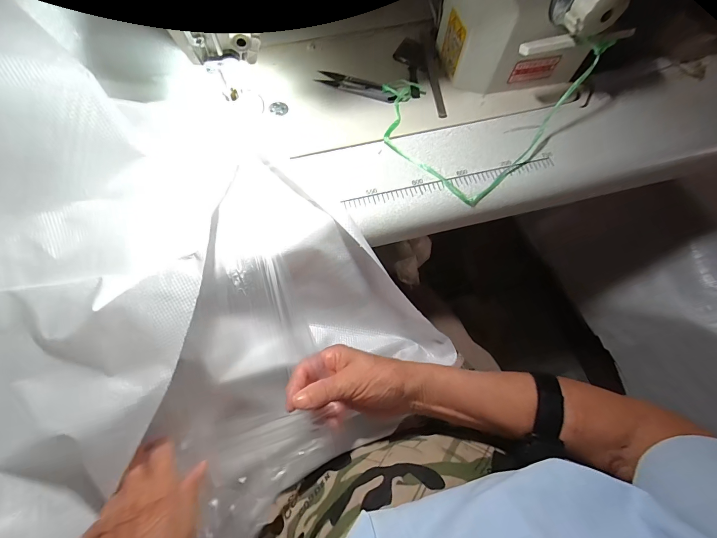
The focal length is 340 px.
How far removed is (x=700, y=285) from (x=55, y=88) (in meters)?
0.785

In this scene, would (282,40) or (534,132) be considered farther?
(282,40)

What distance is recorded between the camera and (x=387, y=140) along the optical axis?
14.56 inches

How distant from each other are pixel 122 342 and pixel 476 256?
74.2cm

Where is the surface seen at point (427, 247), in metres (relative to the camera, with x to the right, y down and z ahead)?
(0.108, -0.034, 0.532)

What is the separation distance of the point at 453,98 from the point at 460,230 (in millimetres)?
481

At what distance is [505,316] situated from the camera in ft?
2.618

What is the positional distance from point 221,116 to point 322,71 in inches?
5.41

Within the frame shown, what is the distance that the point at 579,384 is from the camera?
310mm

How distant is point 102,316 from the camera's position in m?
0.274

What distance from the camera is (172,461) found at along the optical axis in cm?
33.2

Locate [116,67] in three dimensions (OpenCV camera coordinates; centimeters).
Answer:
(-25.2, -21.0, 35.4)

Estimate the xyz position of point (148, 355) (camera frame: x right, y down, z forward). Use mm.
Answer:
(-177, 73, 287)

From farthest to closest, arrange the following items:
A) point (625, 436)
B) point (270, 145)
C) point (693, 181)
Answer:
point (693, 181) > point (270, 145) > point (625, 436)

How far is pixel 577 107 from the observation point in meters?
0.384

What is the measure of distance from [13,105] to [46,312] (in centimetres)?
16.9

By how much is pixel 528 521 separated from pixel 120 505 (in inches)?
12.49

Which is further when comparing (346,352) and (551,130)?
(551,130)

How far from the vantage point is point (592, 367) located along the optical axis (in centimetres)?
65.3

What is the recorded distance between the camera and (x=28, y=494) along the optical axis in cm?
30.0

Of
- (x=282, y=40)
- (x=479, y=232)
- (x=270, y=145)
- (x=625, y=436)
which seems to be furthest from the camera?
(x=479, y=232)

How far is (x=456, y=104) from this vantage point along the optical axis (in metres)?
0.396

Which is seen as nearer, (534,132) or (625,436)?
(625,436)
